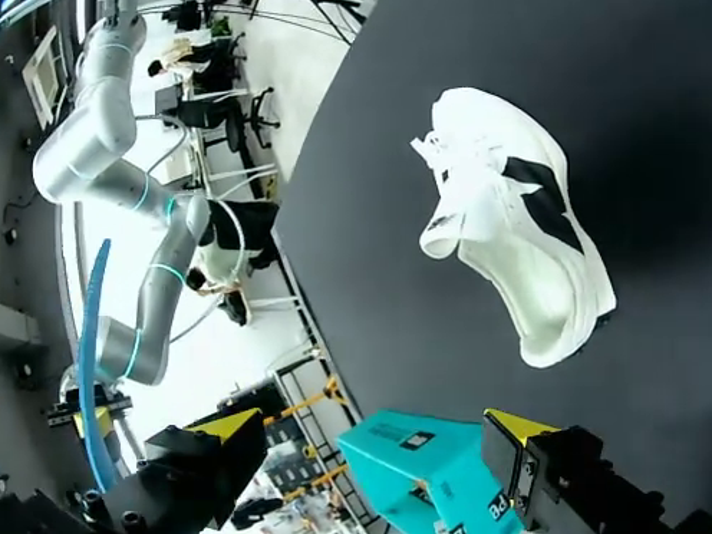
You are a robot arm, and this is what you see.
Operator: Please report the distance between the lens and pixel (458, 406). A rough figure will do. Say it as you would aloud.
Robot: nineteen inches
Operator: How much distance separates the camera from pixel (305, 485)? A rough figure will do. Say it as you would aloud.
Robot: eighty-seven inches
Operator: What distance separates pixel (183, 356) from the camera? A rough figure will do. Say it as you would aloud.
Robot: one hundred four inches
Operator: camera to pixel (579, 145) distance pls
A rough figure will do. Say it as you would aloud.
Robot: nine inches
